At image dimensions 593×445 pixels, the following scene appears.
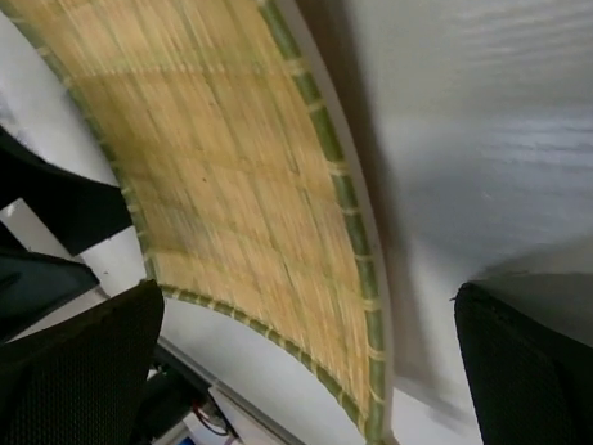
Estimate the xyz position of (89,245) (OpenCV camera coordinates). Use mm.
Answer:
(-141, 15, 352)

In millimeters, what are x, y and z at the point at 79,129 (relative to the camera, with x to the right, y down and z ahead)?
(-155, -66, 369)

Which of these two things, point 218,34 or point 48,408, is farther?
point 218,34

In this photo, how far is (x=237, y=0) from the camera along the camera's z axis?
145mm

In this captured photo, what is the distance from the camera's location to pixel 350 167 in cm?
14.3

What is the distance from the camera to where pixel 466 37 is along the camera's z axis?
0.333 ft

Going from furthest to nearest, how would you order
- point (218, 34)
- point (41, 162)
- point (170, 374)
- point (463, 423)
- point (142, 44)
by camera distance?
point (170, 374) > point (41, 162) > point (142, 44) > point (463, 423) > point (218, 34)

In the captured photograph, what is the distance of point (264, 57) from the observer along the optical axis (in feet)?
0.50

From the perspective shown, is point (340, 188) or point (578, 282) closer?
point (578, 282)

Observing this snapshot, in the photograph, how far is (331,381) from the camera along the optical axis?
0.22 m

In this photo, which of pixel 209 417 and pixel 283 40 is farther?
pixel 209 417

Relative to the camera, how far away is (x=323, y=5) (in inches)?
4.99

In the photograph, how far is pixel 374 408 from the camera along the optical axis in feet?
0.59

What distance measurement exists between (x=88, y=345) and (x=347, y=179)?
0.08m

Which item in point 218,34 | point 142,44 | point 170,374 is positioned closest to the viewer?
point 218,34

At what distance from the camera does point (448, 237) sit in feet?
0.45

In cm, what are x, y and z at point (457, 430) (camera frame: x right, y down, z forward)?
(6.3, 8.2, 19.3)

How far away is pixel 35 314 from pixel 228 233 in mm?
107

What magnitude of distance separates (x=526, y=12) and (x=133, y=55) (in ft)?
0.57

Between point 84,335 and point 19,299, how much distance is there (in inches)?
6.97

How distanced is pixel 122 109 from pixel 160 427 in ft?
1.36

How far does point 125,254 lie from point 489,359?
42.8cm

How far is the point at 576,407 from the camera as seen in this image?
0.07m
